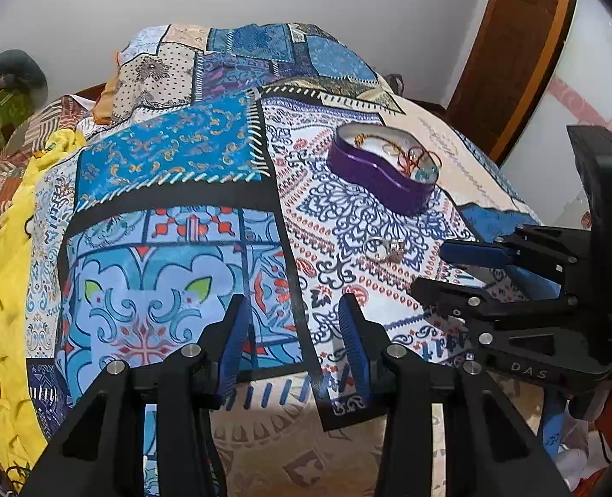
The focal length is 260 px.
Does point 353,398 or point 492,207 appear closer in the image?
point 353,398

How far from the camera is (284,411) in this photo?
115 mm

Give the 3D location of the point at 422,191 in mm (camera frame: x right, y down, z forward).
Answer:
(93, -44, 192)

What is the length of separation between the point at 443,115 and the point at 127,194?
247.4cm

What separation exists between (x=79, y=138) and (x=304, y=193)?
58.9 cm

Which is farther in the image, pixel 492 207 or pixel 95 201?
pixel 492 207

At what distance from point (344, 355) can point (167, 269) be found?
0.12m

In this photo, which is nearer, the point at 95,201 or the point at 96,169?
the point at 95,201

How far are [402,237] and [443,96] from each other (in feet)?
7.85

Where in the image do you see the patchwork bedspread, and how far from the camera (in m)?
(175,161), 0.208 m

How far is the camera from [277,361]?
13.3cm

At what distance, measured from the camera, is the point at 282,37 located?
0.61 meters

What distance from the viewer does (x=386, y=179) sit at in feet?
0.65

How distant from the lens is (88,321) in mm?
114

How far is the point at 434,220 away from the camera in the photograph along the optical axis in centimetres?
21.0

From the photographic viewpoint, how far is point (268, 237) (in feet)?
0.59

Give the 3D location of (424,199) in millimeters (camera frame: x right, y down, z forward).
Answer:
(100, -40, 201)

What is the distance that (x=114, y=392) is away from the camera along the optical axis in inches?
2.05

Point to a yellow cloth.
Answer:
(9, 285)

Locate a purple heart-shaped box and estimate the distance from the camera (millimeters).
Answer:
(379,182), 205 millimeters
